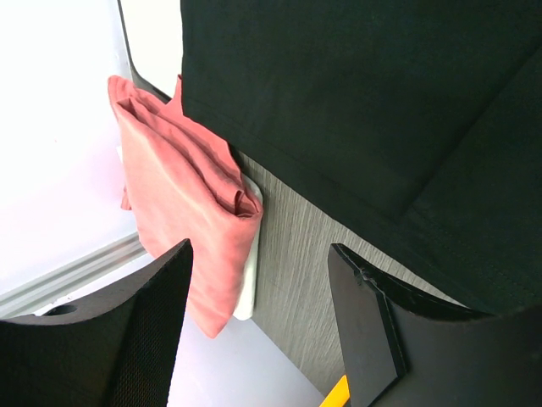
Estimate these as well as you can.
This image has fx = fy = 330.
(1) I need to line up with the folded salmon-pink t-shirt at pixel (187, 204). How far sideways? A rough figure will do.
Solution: 74 millimeters left
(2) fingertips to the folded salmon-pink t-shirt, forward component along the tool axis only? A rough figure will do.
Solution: around 117 millimeters
